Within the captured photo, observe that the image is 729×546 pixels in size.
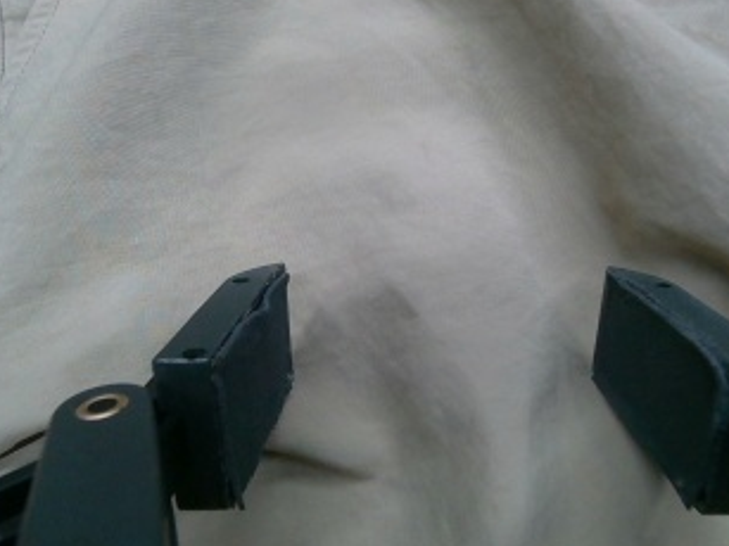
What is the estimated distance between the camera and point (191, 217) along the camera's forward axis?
117 mm

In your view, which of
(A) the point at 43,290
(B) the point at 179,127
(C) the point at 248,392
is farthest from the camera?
(B) the point at 179,127

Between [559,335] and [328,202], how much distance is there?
56 mm

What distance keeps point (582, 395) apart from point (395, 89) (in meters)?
0.099

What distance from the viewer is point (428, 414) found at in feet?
0.295

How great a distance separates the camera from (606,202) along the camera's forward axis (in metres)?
0.114

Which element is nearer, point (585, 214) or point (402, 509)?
point (402, 509)

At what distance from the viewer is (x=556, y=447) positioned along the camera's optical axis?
3.42 inches

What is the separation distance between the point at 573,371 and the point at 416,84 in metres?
0.094

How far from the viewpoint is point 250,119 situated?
0.135m

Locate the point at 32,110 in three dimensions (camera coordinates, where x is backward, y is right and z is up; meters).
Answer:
(-0.138, -0.086, 0.042)

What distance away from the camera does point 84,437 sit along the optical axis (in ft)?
0.199

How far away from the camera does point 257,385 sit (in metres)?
0.081

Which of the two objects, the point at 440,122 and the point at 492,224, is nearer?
the point at 492,224

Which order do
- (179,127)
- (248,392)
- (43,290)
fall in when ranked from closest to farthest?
(248,392) → (43,290) → (179,127)

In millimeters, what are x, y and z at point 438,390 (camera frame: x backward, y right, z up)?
(-91, 13, -21)

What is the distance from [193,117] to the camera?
13.5 cm

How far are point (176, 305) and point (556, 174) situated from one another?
0.089 metres

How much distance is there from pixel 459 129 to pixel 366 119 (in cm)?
2.6

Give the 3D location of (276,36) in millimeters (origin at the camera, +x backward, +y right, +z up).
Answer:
(-154, -26, 70)

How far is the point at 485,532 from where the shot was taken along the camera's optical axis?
8.1 centimetres

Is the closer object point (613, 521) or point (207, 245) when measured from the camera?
point (613, 521)

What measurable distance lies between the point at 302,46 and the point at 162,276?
84mm
